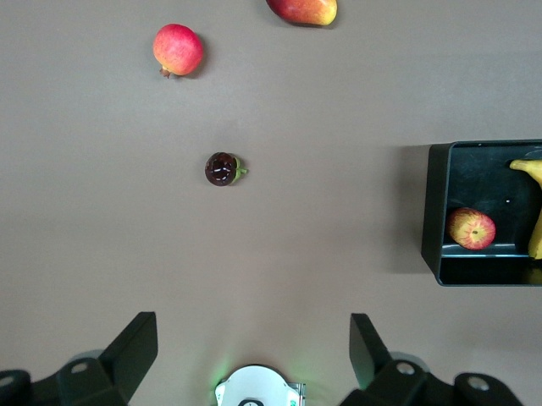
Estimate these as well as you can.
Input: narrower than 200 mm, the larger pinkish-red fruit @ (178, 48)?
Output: Yes.
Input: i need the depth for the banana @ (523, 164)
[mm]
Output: 575
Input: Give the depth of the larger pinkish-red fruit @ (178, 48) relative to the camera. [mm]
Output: 523
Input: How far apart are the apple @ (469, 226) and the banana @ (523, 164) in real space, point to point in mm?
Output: 152
